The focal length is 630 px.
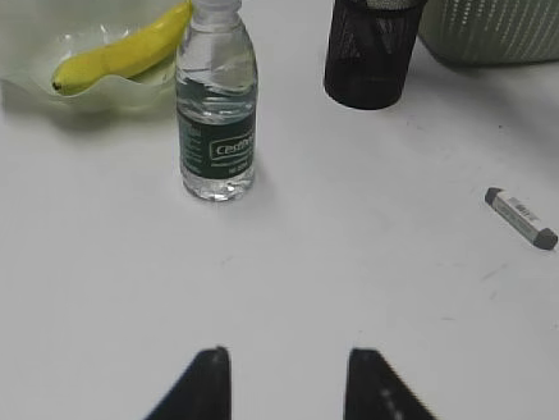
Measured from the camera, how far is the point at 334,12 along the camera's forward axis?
561 mm

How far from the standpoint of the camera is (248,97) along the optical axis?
43.9 cm

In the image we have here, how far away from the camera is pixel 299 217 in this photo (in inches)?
19.41

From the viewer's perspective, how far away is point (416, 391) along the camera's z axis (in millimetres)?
396

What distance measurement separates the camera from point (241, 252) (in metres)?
0.46

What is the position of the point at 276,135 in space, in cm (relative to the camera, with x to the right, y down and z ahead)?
(-0.2, -6.7, 56.1)

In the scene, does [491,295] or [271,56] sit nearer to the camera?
[491,295]

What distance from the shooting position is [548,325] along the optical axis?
17.22 inches

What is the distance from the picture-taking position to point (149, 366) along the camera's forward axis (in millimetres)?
394

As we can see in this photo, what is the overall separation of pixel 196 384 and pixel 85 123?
0.49 m

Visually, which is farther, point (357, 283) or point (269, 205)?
point (269, 205)

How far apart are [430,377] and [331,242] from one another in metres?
0.12

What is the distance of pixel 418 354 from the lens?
16.30 inches

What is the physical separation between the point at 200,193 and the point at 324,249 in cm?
10.7

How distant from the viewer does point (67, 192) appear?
1.624ft

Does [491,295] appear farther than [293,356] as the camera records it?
Yes

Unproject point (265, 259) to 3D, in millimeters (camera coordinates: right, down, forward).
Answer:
(-10, 36, 461)

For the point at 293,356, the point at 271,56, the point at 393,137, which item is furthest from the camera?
the point at 271,56

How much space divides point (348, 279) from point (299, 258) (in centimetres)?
3.9

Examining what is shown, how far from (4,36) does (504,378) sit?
19.82 inches

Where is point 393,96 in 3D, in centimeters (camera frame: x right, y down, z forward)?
(10.7, -10.6, 59.5)

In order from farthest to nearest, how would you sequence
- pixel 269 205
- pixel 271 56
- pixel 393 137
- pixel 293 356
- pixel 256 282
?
1. pixel 271 56
2. pixel 393 137
3. pixel 269 205
4. pixel 256 282
5. pixel 293 356

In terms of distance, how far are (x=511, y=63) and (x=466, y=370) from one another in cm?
37.8
